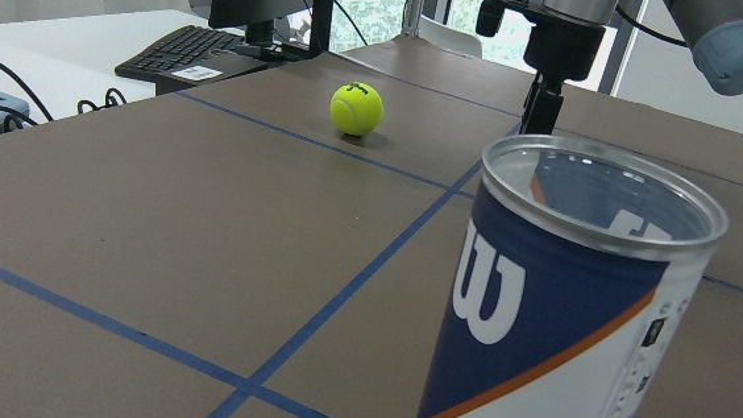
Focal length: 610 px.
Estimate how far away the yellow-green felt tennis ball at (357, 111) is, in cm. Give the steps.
Physical size: about 6.6 cm
Edges: (357, 82), (357, 135)
Size in the image = 135 - 82 = 53 px
Depth = focal length * physical size / size in the image = 610 * 6.6 / 53 = 76.0 cm
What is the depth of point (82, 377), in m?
0.35
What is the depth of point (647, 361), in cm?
18.3
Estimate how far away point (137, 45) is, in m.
1.31
